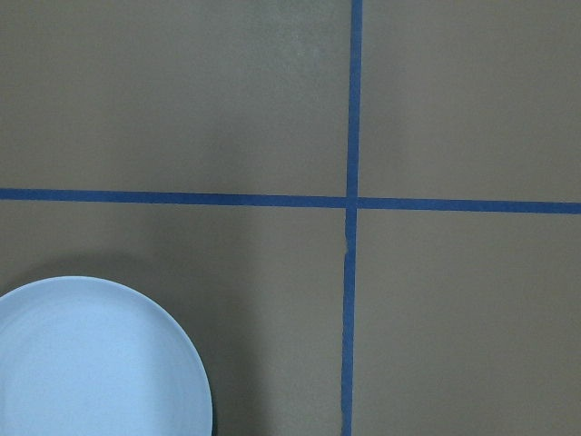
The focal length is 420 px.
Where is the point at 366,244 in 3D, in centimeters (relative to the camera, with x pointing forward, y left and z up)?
(37.9, -6.7, -2.5)

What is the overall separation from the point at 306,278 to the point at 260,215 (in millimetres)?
70

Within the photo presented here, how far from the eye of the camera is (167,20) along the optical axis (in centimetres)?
38.4

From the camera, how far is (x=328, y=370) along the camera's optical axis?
14.80 inches

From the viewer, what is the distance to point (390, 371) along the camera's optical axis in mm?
376

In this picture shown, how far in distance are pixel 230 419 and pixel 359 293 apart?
16.1 cm

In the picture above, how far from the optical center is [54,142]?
14.99 inches

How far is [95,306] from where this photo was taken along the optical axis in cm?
37.0

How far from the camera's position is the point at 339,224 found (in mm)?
379

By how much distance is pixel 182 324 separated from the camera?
377 mm

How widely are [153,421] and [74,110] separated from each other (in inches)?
11.36

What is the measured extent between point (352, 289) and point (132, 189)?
21.8 cm

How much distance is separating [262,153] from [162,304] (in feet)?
0.537

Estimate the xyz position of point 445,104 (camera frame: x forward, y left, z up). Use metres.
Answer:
(0.382, -0.140, 0.102)

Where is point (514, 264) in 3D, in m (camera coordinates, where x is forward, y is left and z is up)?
(0.378, -0.201, -0.043)

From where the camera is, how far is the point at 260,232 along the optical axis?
0.379 metres

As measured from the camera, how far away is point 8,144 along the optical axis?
38.0 centimetres

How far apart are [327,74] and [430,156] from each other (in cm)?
12.0
